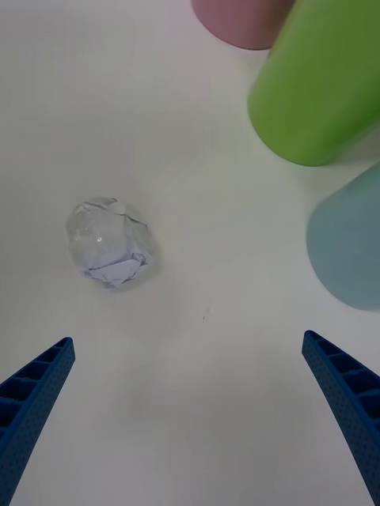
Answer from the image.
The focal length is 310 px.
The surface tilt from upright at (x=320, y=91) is 2 deg.
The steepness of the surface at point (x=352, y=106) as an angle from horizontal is 87 deg.
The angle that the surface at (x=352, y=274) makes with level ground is 90 deg.
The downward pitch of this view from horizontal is 70 deg.
